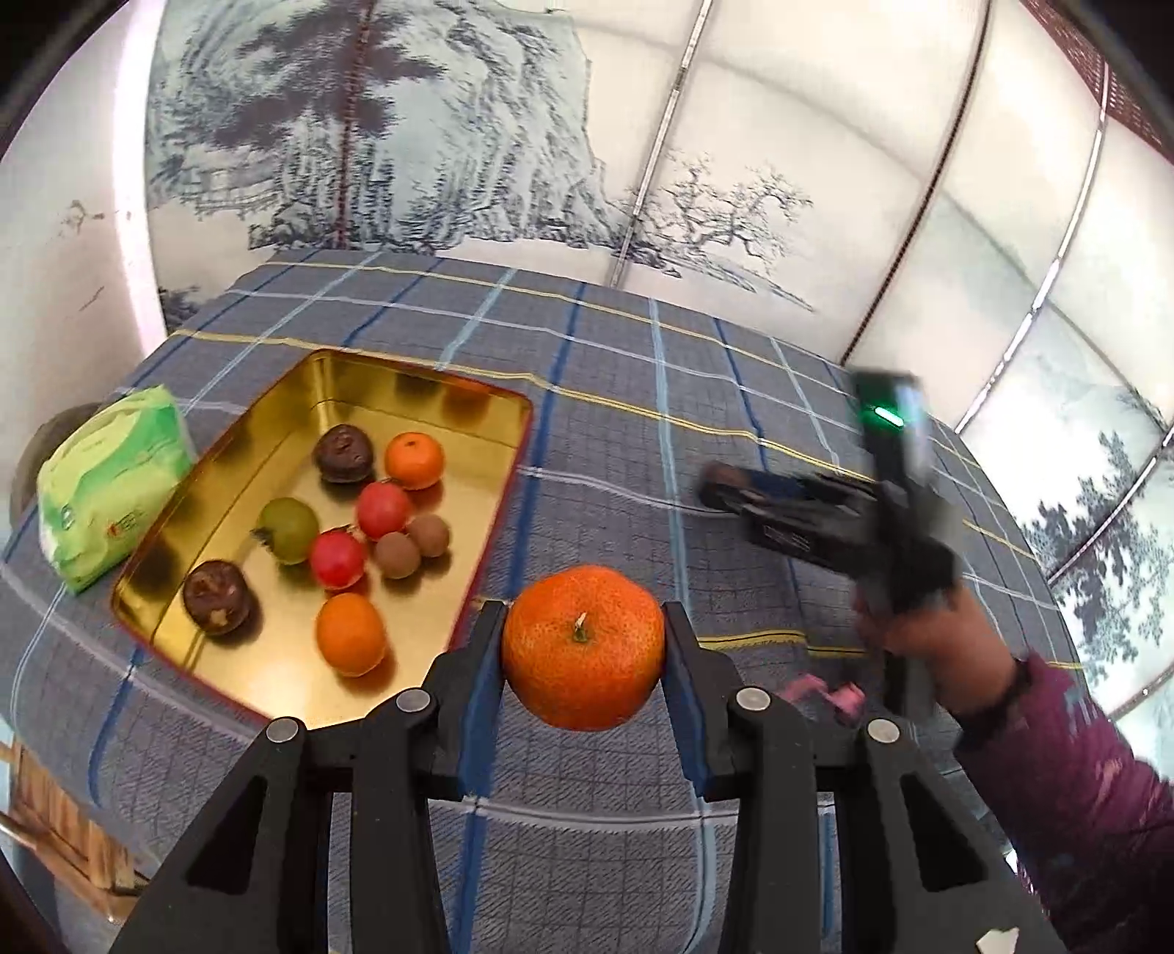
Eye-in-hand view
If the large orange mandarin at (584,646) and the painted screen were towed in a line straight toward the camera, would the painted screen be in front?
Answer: No.
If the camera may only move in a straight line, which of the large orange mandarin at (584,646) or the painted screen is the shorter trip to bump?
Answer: The large orange mandarin.
